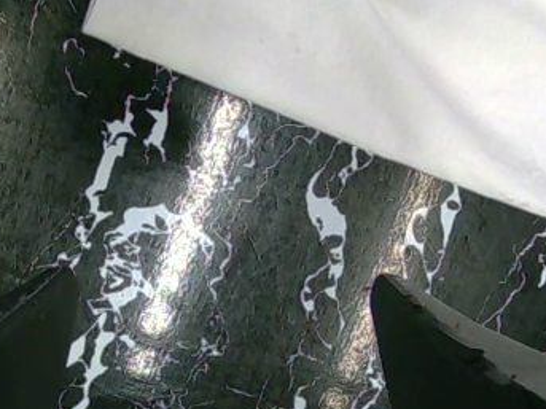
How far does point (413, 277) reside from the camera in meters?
0.306

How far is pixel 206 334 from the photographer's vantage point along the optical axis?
28.4cm

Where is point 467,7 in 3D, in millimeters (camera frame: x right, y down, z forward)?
(83, -85, 273)

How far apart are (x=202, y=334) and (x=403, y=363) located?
17.0 cm

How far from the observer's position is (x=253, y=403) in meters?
0.301

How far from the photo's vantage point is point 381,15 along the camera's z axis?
261 millimetres

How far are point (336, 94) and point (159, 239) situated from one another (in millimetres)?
96

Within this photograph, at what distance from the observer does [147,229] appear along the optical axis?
262mm

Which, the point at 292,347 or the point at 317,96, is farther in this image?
the point at 292,347

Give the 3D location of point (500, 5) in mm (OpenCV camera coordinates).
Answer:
(99, -87, 277)

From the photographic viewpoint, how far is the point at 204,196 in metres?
0.265

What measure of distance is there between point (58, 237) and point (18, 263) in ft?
0.064

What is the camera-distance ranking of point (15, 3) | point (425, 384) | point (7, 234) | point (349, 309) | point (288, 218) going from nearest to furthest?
point (425, 384)
point (15, 3)
point (7, 234)
point (288, 218)
point (349, 309)

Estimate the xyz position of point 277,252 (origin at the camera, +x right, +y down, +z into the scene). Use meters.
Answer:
(0.002, 0.022, 0.282)

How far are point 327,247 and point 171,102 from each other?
98 millimetres

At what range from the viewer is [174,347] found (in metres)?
0.281

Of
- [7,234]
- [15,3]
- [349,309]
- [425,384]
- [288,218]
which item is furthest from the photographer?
[349,309]

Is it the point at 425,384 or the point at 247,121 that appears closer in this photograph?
the point at 425,384

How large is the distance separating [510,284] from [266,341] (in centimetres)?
13.0

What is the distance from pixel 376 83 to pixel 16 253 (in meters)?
0.166

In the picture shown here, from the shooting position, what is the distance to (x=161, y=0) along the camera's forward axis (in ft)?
0.760

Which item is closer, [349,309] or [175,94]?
[175,94]

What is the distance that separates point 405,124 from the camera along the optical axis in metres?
0.274
